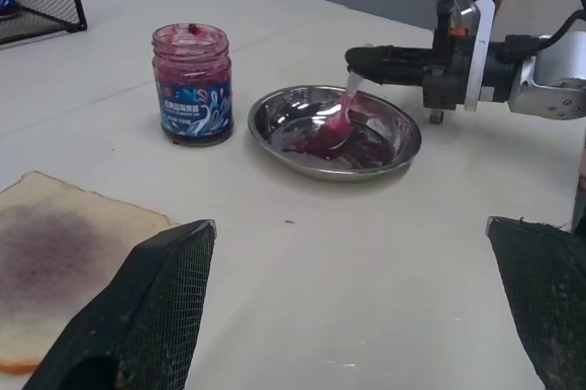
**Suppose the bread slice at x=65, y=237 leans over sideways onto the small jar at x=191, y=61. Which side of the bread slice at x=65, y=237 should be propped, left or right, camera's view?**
Right

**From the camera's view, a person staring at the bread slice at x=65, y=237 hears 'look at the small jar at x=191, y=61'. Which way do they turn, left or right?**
Right

